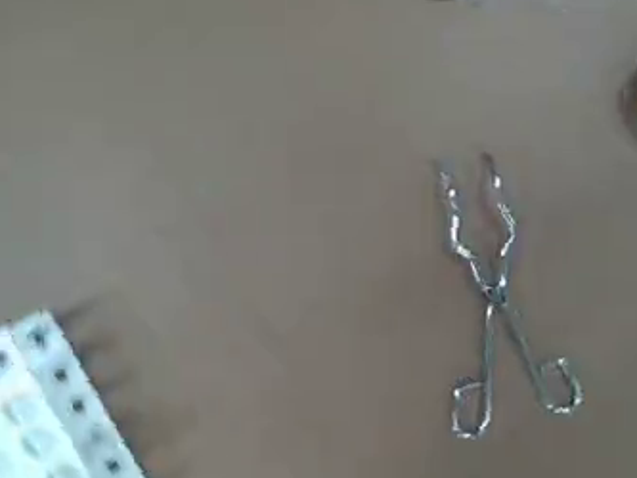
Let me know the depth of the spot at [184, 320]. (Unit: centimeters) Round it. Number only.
59
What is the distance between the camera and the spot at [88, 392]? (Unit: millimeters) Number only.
578
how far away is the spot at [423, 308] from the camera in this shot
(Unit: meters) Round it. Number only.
0.60
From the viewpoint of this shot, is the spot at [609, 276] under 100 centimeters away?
yes
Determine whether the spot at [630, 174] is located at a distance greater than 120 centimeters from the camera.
no
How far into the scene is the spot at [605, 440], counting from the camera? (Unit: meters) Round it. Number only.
0.62
